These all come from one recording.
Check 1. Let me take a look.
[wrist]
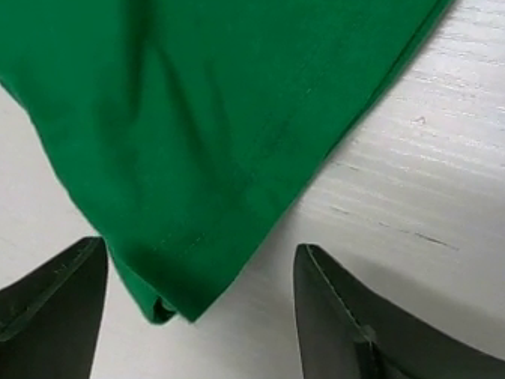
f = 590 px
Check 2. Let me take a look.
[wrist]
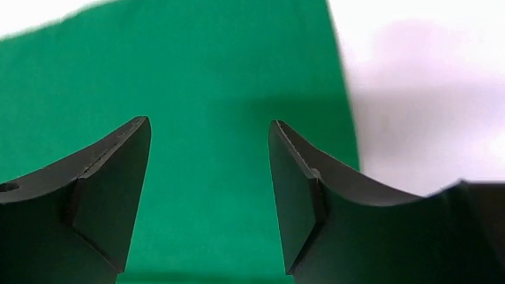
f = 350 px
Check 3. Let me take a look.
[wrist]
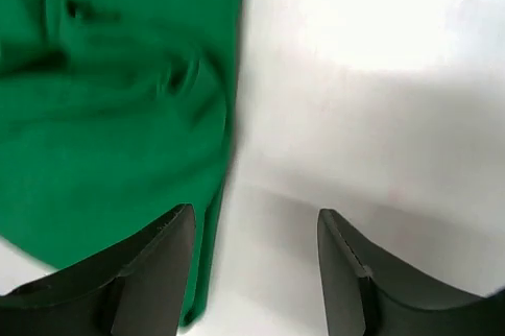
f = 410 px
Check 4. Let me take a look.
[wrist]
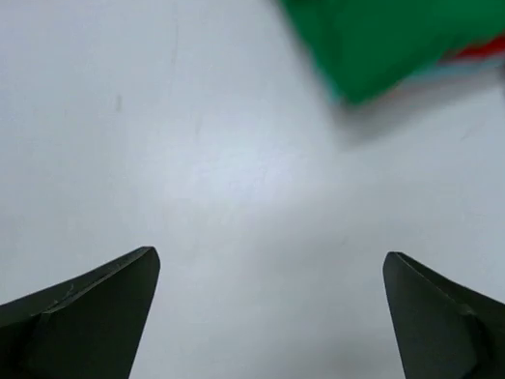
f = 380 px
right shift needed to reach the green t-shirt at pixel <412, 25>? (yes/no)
Yes
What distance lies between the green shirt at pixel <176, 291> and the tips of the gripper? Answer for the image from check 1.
3.8 centimetres, roughly.
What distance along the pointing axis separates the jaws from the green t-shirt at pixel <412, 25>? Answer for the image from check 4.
23.7 centimetres from the fingertips.
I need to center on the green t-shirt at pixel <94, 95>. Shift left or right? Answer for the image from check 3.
That's left.
